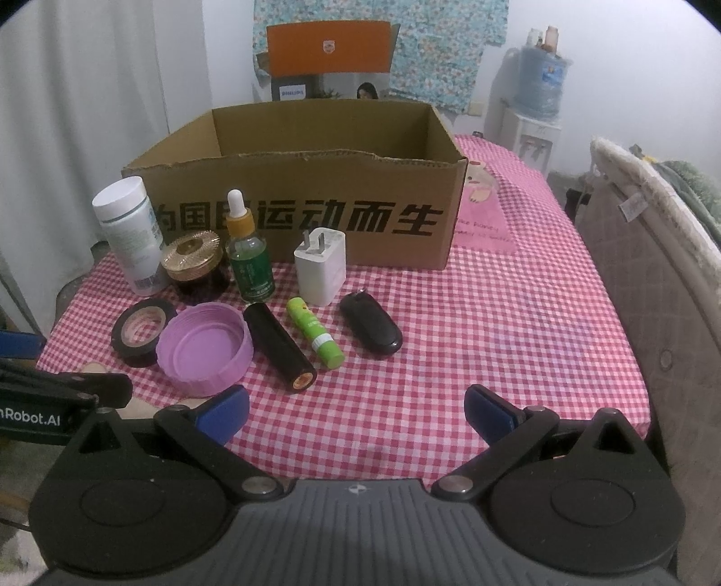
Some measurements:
point [519, 457] z-depth	0.064 meters
point [298, 446] camera depth	0.184 meters
depth of point [210, 290]	0.262 meters
point [296, 197] camera depth	0.248 meters
larger camera distance point [381, 450] or point [390, 516]	point [381, 450]
Euclidean point [390, 516]–point [298, 446]	0.148 meters
lens-to-point [439, 442] distance	0.185 meters
real distance point [210, 290] to point [296, 197]	0.104 meters
